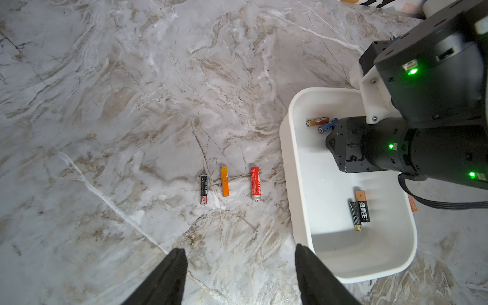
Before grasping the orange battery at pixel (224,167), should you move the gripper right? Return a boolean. False
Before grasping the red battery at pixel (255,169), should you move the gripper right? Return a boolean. True
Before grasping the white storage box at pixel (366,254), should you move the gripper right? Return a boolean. True
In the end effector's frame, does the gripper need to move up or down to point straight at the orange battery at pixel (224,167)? Down
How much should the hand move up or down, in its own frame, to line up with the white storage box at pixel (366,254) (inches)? 5.9 in down
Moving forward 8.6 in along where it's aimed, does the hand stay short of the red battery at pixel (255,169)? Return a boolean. False
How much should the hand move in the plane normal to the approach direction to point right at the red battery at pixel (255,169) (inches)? 0.8 in right / 1.8 in down
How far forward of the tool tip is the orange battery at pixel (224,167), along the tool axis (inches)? 6.5 in
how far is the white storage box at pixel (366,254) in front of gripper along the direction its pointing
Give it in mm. 108 mm
